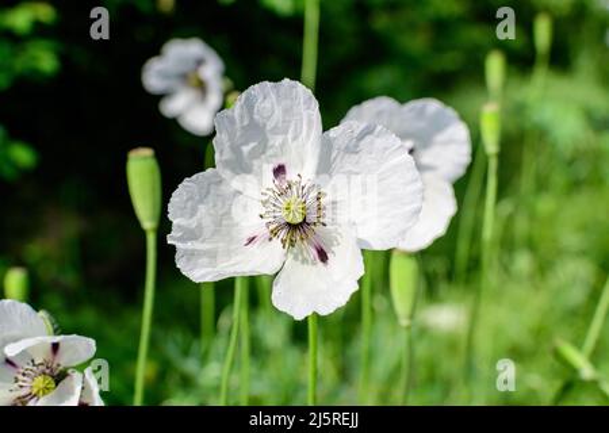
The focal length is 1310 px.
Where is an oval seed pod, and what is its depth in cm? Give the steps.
Position in the image: (145, 187)
Endpoints: (140, 148), (150, 229)
Span in pixels = sqrt((150 - 140)**2 + (229 - 148)**2) = 82 px
Real span ~ 2.4 cm
Distance = focal length * real span / span in pixels = 1310 * 2.4 / 82 = 38.3 cm
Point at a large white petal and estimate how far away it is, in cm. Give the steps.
Position in the image: (370, 183)
Endpoints: (344, 122), (395, 245)
Span in pixels = sqrt((395 - 344)**2 + (245 - 122)**2) = 133 px
Real span ~ 3.6 cm
Distance = focal length * real span / span in pixels = 1310 * 3.6 / 133 = 35.5 cm
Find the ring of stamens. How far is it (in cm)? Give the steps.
Position in the image: (292, 211)
Endpoints: (291, 180), (294, 245)
Span in pixels = sqrt((294 - 291)**2 + (245 - 180)**2) = 65 px
Real span ~ 1.8 cm
Distance = focal length * real span / span in pixels = 1310 * 1.8 / 65 = 36.3 cm
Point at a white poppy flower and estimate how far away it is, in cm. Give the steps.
Position in the image: (292, 199)
Endpoints: (173, 221), (417, 177)
Span in pixels = sqrt((417 - 173)**2 + (221 - 177)**2) = 248 px
Real span ~ 6.8 cm
Distance = focal length * real span / span in pixels = 1310 * 6.8 / 248 = 35.9 cm
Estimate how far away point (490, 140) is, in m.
0.44
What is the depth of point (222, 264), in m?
0.36
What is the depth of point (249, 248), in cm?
36.5
